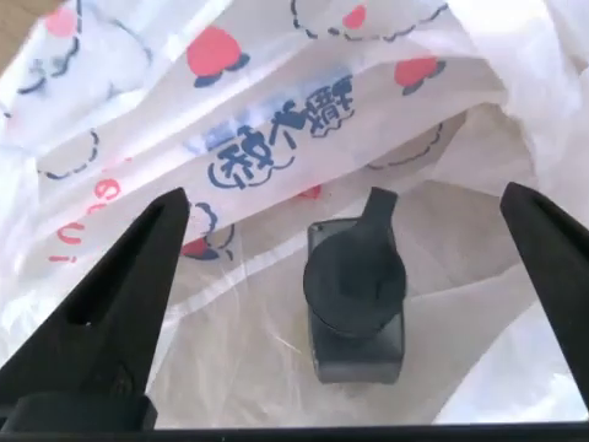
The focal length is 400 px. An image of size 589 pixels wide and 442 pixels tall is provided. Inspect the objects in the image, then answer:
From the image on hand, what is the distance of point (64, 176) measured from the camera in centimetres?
15.9

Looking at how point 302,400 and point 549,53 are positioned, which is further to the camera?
point 302,400

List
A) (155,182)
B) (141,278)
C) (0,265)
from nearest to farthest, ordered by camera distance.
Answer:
(141,278), (0,265), (155,182)

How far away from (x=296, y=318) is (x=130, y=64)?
0.149 meters

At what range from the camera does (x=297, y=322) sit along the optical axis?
0.225m

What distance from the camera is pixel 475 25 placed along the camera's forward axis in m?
0.174

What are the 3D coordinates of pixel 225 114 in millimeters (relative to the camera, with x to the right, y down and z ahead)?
(-33, -51, 194)

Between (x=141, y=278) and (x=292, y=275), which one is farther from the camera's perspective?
(x=292, y=275)

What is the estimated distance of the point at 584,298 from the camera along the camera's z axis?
82mm

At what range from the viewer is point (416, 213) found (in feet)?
0.835

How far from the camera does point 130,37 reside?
16.4cm

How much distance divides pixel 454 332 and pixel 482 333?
1.5cm

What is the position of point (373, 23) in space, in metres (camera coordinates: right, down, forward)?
(0.038, -0.096, 0.193)

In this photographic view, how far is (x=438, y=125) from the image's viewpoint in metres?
0.264

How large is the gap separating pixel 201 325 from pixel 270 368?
5.0 cm

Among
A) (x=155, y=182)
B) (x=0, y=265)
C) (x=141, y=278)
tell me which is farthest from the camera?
(x=155, y=182)

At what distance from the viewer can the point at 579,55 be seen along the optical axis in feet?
0.487

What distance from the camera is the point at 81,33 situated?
0.156 m

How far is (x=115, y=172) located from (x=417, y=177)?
0.180 meters

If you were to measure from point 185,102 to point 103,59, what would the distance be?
36 mm

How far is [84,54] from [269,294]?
14.6 centimetres

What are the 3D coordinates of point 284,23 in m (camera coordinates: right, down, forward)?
(-0.005, -0.091, 0.185)

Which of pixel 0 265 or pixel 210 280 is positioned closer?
pixel 0 265
